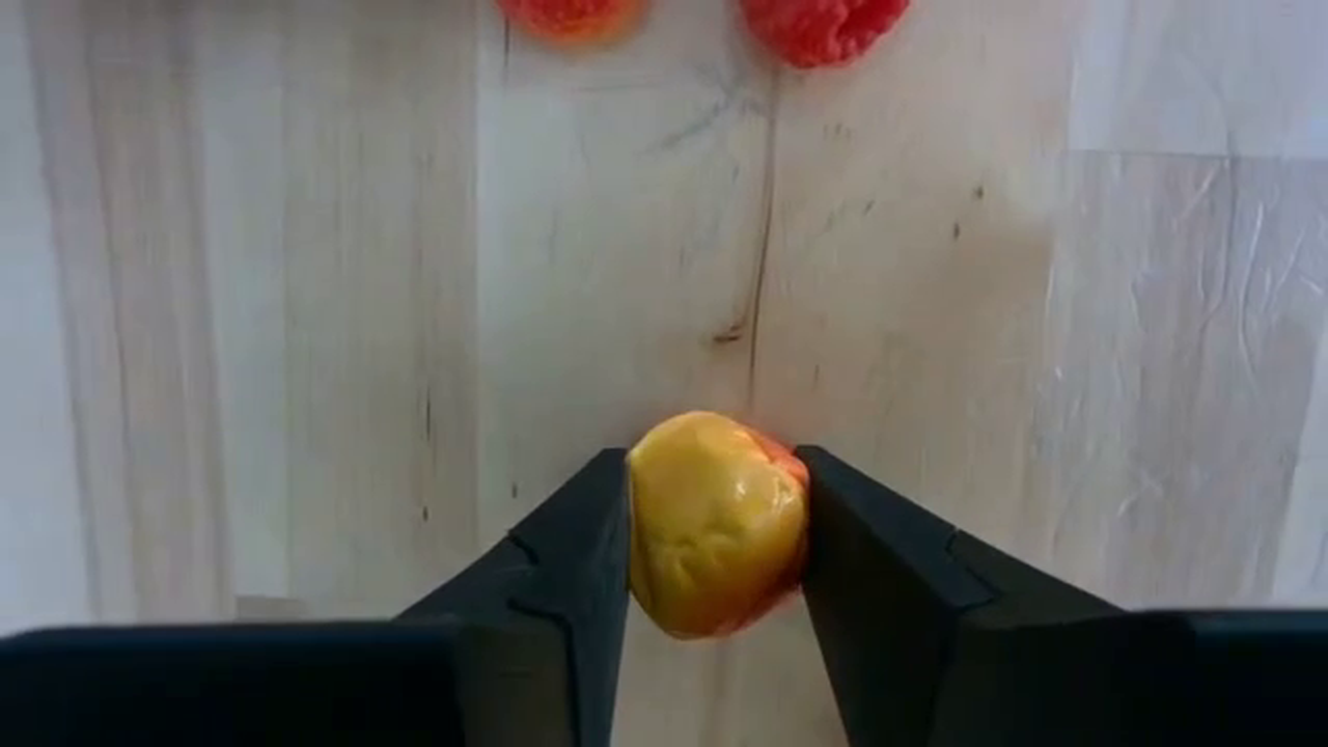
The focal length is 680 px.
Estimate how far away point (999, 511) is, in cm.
11.2
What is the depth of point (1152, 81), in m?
0.100
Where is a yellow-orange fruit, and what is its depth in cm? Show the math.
Location: (714, 526)
Endpoints: (717, 413), (721, 635)
Size in pixels = sqrt((721 - 717)^2 + (635 - 413)^2) = 222 px
True size: about 3.1 cm
Depth = focal length * true size / size in pixels = 680 * 3.1 / 222 = 9.5 cm
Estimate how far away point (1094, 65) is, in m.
0.100
